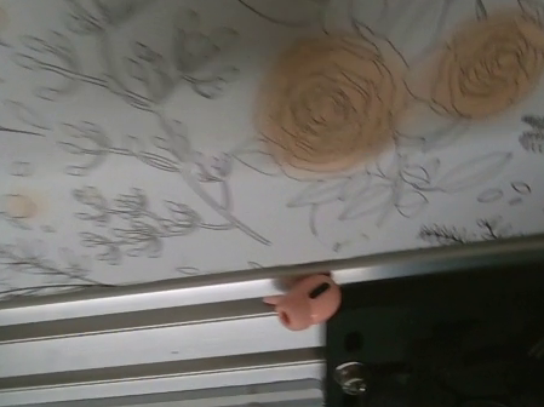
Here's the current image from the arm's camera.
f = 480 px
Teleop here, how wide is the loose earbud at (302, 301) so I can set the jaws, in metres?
0.015 metres
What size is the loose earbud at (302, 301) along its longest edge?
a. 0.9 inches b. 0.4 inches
a
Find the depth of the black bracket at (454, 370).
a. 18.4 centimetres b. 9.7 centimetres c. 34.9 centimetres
a
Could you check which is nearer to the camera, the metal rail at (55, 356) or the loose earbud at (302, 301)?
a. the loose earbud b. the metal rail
a
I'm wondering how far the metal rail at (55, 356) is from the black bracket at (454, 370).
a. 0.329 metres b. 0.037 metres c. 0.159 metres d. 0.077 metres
c
